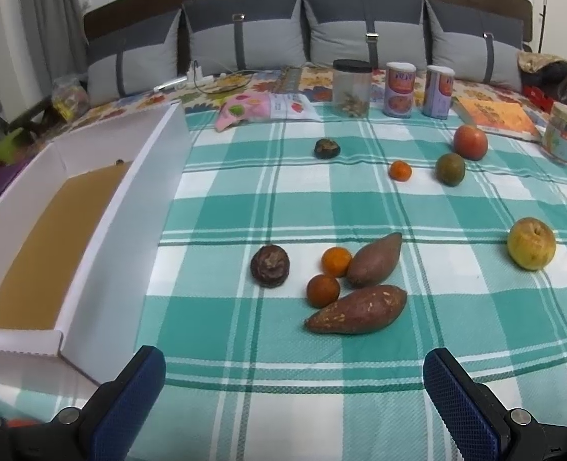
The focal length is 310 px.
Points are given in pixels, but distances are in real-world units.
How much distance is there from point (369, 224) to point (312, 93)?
75.4cm

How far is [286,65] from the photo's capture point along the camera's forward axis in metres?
1.279

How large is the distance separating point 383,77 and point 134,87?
1.147 m

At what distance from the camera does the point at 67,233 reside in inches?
16.45

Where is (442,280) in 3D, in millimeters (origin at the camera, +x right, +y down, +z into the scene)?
(170, 50, 299)

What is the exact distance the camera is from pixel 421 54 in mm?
1213

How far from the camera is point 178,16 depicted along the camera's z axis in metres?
1.236

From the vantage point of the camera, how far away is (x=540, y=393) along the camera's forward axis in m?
0.186

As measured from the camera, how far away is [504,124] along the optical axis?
0.565m

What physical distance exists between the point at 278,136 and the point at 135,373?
1.775ft

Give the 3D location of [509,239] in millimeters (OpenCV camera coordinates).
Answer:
(271, 4, 305)

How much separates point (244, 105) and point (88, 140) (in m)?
0.329

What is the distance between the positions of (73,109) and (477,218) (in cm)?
167.2

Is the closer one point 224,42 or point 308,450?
point 308,450

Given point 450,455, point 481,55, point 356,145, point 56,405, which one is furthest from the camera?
point 481,55

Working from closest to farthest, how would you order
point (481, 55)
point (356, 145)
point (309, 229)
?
point (309, 229) < point (356, 145) < point (481, 55)

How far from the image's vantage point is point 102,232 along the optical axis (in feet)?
0.831

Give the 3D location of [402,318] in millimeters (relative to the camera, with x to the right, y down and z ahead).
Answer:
(112, 82, 272)

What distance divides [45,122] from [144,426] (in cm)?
168.3

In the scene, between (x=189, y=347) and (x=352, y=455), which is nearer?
(x=352, y=455)

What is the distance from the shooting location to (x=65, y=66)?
4.331 ft

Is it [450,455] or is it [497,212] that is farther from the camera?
[497,212]

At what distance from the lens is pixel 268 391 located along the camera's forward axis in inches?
9.18
